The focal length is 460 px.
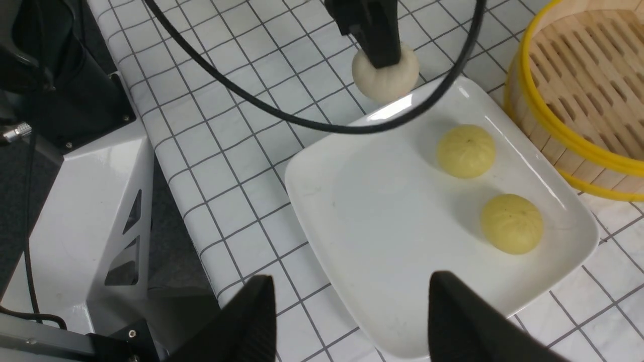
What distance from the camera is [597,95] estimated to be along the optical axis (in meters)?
0.466

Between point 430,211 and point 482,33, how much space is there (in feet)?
0.801

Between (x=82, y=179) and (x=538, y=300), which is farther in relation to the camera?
(x=82, y=179)

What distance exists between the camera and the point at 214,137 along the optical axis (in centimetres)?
52.8

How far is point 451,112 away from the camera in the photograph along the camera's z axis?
1.632ft

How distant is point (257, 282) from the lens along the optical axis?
0.360 ft

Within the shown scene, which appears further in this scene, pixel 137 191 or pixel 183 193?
pixel 137 191

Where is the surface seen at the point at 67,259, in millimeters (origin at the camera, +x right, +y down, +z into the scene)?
(-323, 85, 562)

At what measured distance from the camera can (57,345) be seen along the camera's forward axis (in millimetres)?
355

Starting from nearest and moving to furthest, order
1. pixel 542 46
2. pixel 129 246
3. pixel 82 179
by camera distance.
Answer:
1. pixel 542 46
2. pixel 82 179
3. pixel 129 246

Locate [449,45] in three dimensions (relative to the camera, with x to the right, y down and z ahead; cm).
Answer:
(14.0, -17.2, 54.6)

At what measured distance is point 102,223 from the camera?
558mm

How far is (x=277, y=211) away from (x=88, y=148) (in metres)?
0.253

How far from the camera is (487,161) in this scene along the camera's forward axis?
17.36 inches

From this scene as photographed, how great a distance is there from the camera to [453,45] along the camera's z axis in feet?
1.791

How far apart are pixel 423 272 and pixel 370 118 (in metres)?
0.175

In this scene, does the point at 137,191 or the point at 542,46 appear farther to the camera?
the point at 137,191

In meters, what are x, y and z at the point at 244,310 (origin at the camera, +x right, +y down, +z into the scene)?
(-0.018, 0.025, 0.095)

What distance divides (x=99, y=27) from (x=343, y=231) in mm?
460

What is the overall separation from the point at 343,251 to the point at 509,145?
201 millimetres

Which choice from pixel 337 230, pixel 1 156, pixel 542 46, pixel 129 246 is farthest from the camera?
pixel 1 156

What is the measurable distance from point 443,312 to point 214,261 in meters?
0.392

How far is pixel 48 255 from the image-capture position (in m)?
0.559
